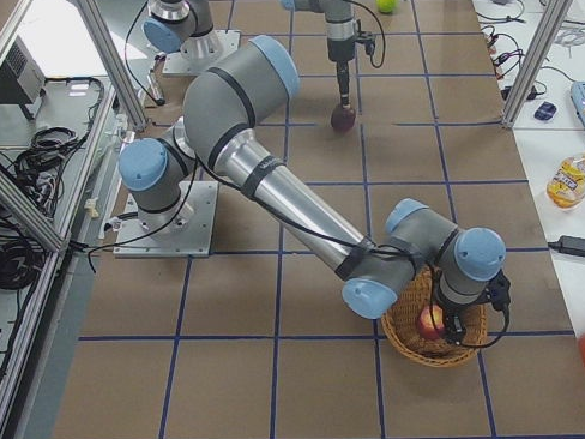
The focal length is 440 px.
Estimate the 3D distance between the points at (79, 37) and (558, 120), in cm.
153.2
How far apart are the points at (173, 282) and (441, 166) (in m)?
0.844
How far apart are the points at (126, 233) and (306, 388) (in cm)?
64.5
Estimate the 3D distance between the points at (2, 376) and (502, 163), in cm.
194.4
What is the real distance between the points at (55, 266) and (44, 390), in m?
0.530
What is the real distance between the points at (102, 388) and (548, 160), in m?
1.456
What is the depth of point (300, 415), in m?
0.976
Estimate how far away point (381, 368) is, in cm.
102.4
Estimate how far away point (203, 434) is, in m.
0.955
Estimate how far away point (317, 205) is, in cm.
68.5
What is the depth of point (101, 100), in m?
2.442
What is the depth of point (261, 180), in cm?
68.4
